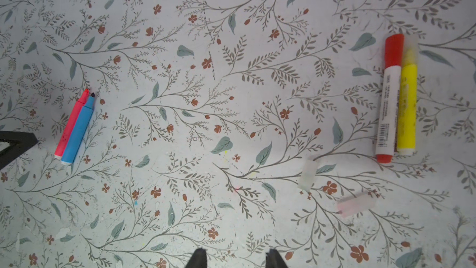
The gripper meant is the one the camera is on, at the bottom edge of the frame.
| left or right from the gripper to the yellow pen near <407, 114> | right |
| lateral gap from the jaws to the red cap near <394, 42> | right 8 in |
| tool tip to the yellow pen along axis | 5 in |
